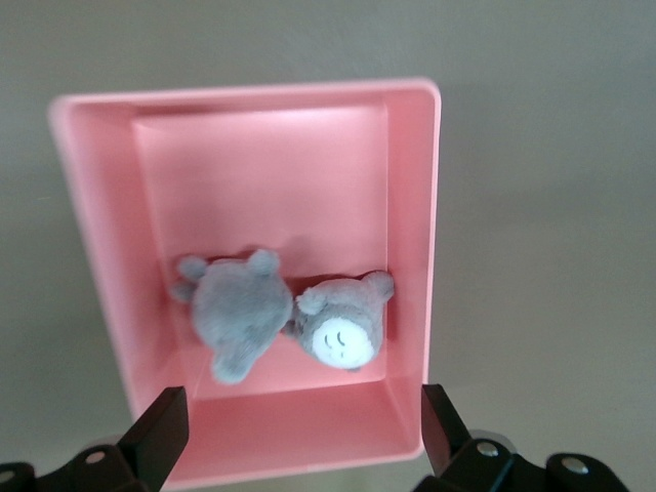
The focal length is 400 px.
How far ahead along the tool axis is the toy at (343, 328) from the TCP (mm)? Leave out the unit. 163
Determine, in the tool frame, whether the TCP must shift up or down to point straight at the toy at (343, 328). down
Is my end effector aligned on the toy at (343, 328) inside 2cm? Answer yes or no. no
